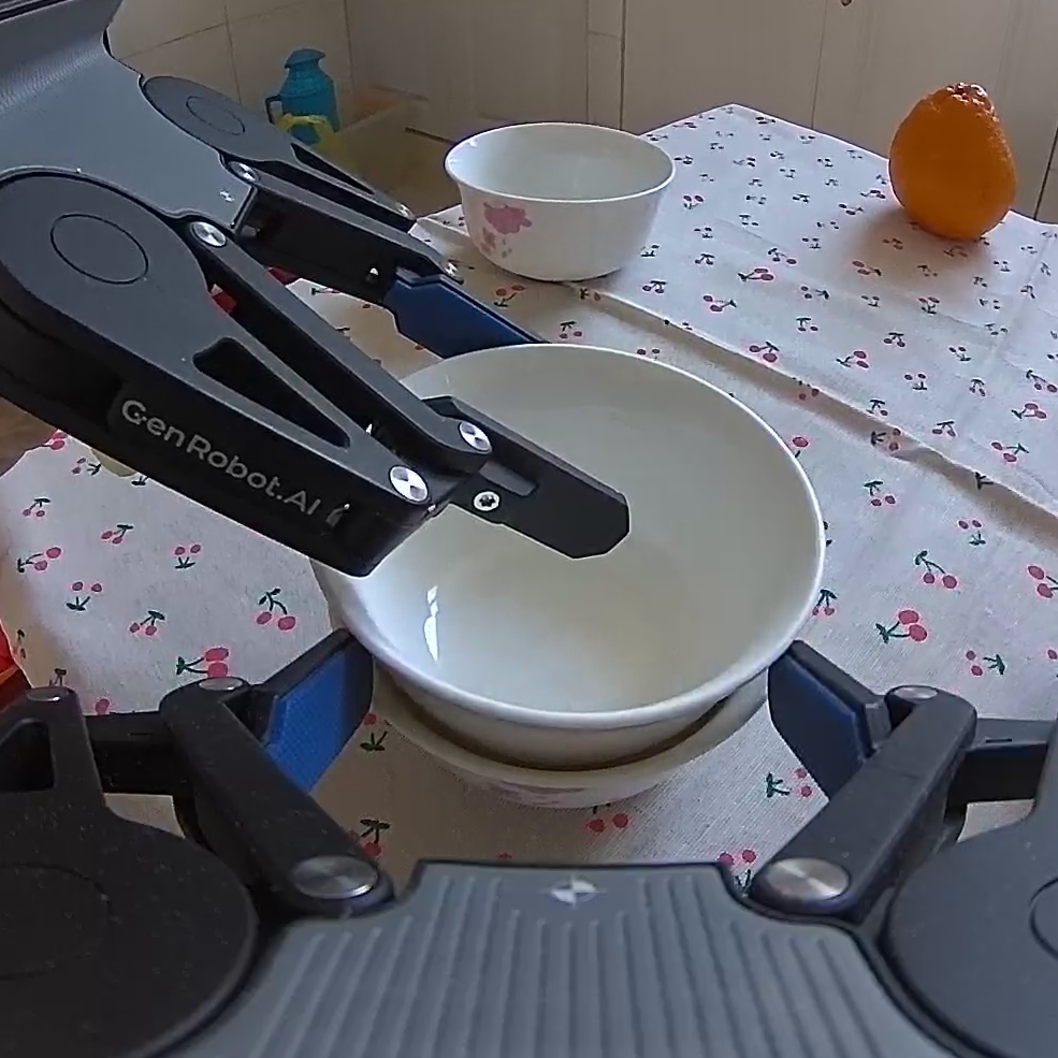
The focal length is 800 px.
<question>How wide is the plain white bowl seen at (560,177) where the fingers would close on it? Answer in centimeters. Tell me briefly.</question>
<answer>About 8.8cm across.</answer>
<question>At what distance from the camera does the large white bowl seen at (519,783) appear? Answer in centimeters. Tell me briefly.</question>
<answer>13.6cm, roughly.</answer>
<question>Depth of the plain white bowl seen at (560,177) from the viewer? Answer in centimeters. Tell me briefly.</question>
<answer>40.8cm or so.</answer>
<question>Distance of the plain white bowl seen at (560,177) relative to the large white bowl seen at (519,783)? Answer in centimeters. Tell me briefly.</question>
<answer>34.3cm or so.</answer>
